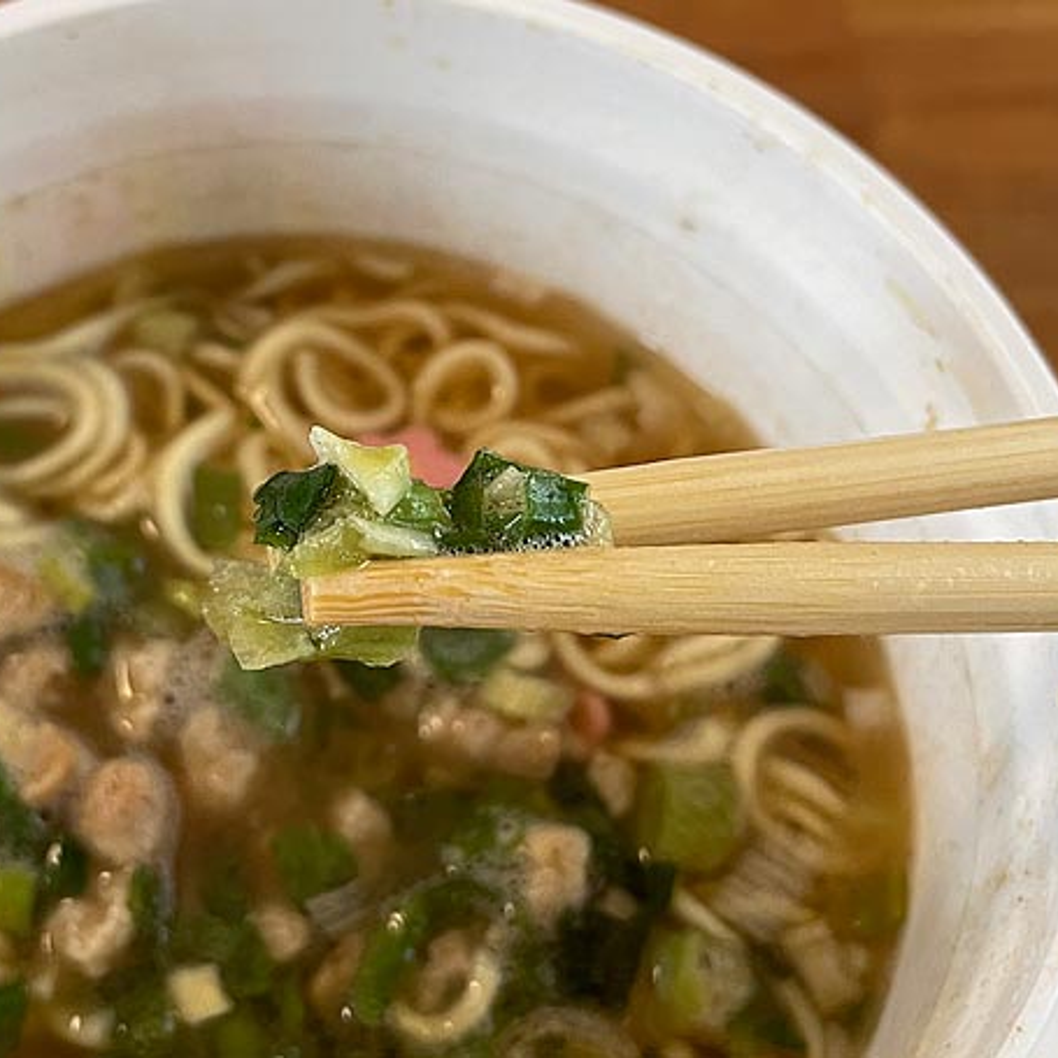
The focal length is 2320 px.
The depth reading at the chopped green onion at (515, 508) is 17.2 centimetres.
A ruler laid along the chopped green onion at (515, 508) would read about 1.0 centimetres.
